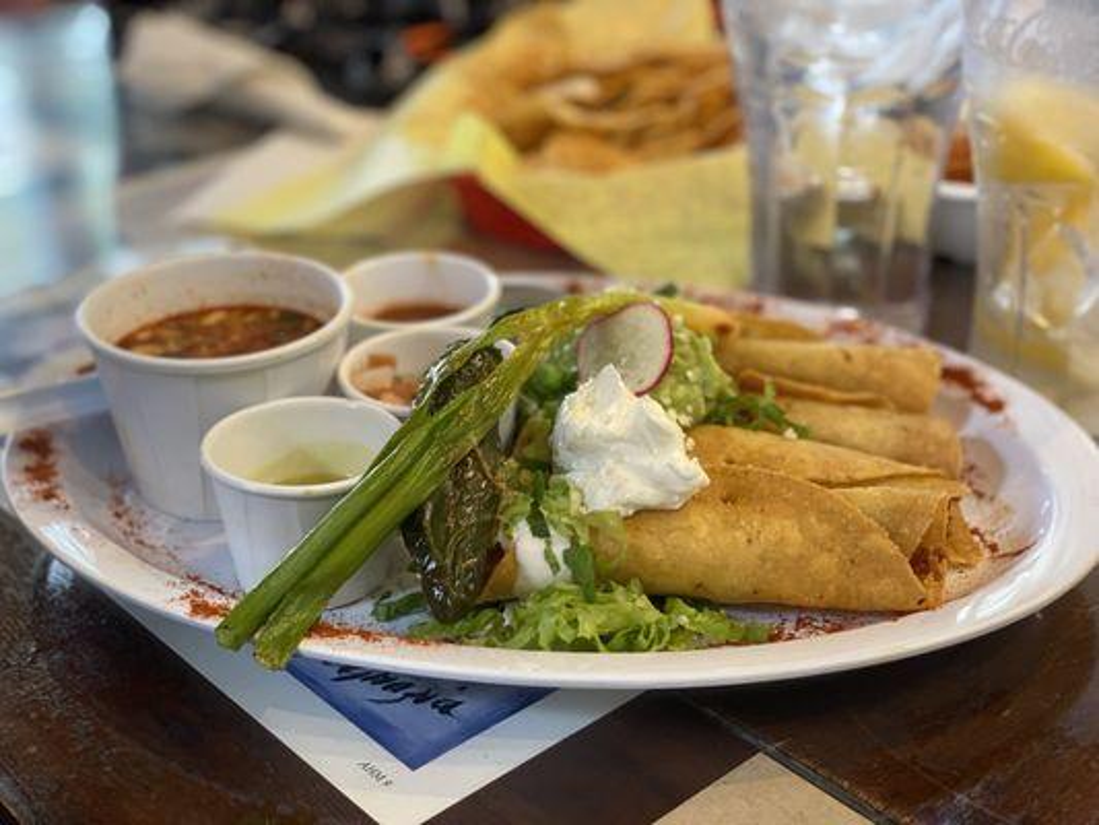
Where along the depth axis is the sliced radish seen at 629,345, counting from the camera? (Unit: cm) Looking through the camera, the sliced radish seen at 629,345 is about 68.1cm away.
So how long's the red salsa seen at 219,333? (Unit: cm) The estimate for the length of the red salsa seen at 219,333 is 7.0cm.
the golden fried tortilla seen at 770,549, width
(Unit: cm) The golden fried tortilla seen at 770,549 is approximately 3.7cm in width.
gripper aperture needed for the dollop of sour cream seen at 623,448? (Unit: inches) In reality, the dollop of sour cream seen at 623,448 is 1.8in wide.
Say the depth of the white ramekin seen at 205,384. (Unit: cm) The range from the camera to the white ramekin seen at 205,384 is 69.0cm.
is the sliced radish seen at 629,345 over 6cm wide No.
